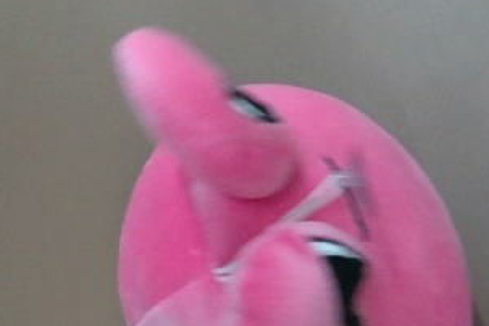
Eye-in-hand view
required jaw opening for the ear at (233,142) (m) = 0.027
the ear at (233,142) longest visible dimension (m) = 0.068
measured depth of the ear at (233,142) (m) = 0.184
